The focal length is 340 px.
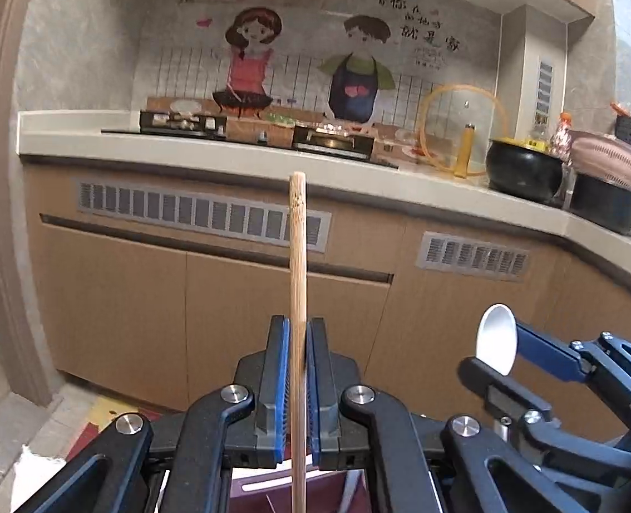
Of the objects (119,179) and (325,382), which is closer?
(325,382)

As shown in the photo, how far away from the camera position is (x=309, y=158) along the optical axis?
0.606 metres

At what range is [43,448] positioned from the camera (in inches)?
25.29

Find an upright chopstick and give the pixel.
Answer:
(297, 261)

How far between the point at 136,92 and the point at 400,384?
1.359m

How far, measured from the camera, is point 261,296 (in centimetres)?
73.2

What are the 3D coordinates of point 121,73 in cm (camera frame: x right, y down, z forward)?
(-70.2, -65.7, 96.9)

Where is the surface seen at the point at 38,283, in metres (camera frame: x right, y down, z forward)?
(-0.788, 0.089, 0.742)

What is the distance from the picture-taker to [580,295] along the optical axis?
607mm

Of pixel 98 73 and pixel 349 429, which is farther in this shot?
pixel 98 73

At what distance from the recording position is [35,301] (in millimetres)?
749

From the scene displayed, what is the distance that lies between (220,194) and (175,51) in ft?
2.697

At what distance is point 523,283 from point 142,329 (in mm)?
948

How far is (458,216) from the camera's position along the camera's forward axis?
667 millimetres

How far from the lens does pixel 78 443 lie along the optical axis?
72.1cm

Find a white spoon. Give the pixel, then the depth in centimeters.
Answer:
[497,347], 15.3 centimeters

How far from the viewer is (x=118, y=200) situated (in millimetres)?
659

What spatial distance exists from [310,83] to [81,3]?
2.712 ft

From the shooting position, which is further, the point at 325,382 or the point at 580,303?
the point at 580,303
